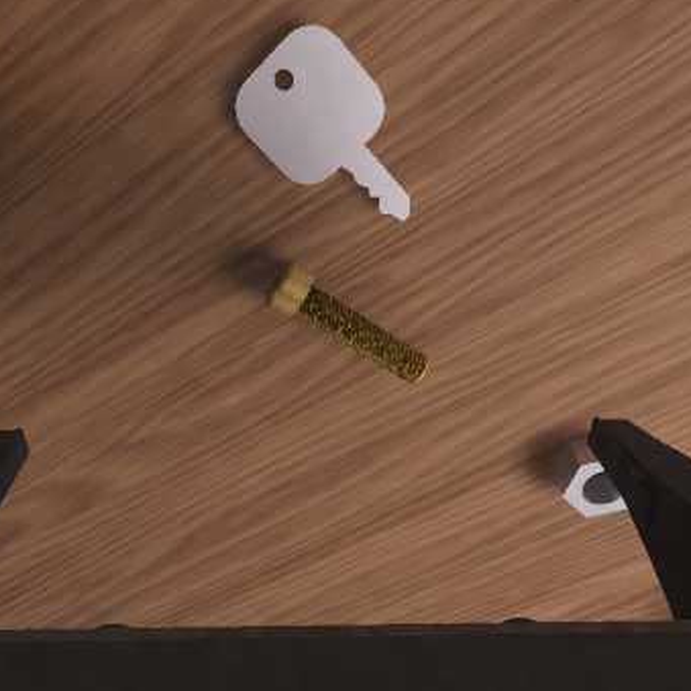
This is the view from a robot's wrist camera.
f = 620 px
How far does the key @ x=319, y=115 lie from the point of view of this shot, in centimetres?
Roughly 12.7 cm
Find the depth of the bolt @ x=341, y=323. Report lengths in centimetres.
Roughly 14.2 cm
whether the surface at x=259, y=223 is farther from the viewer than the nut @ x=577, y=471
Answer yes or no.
No
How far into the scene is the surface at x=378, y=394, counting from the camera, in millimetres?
Roughly 165 mm
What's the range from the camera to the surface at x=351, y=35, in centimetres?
Roughly 12.3 cm
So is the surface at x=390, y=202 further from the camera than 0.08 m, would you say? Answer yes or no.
Yes
